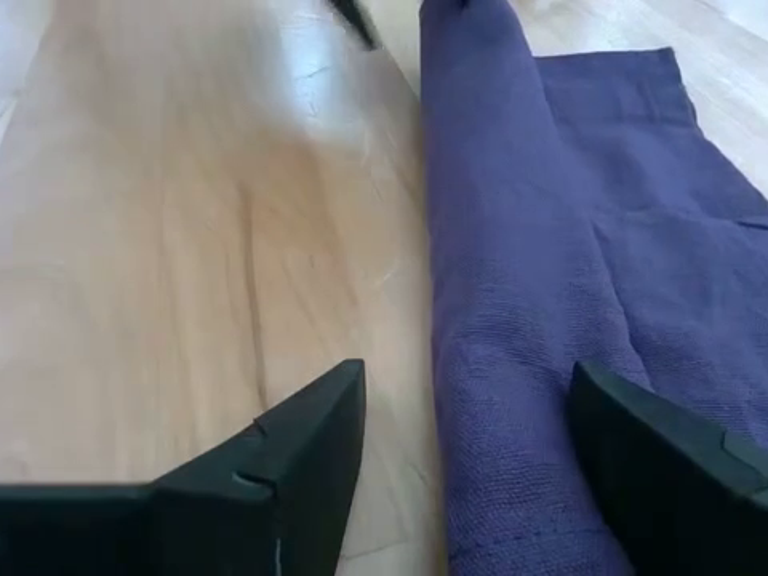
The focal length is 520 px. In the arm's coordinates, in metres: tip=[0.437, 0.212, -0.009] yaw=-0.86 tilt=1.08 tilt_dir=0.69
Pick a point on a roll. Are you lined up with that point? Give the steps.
Roll: at (495, 304)
Where the gripper would land if lowered vertically: (474, 377)
Gap right in the picture ≈ 0.006 m
Gap up in the picture ≈ 0.017 m
Picture right, in the arm's axes = (cos(yaw), sin(yaw)) = (cos(-0.86), sin(-0.86)) = (0.652, -0.758)
Picture up, in the arm's axes = (-sin(yaw), cos(yaw)) = (0.758, 0.652)
Move = gap right × picture right + gap up × picture up = 0.006 × (0.652, -0.758) + 0.017 × (0.758, 0.652) = (0.017, 0.007) m
New position = tip + move = (0.437, 0.212) + (0.017, 0.007) = (0.454, 0.219) m
Length of the move = √(0.017² + 0.007²) = 0.018 m
Lined up (within 0.02 m)? 0.018 < 0.02, so yes
